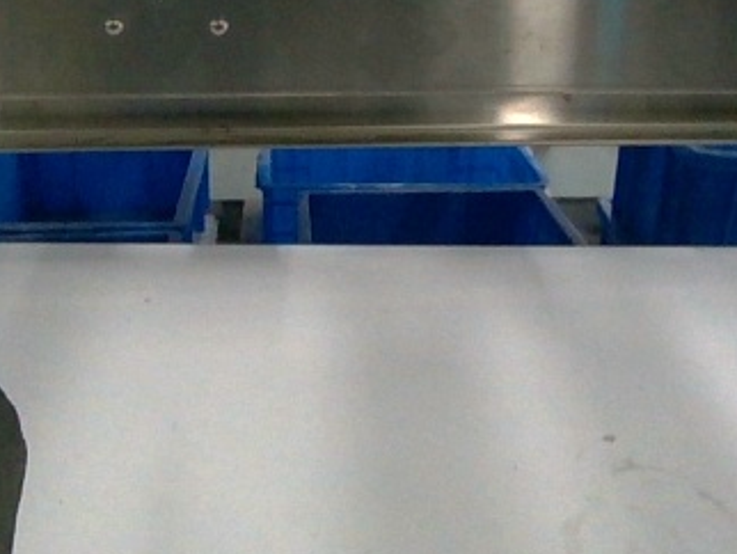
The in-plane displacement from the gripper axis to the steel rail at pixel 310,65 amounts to 18 mm left and 122 mm down.
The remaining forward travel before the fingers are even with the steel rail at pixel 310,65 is 424 mm.
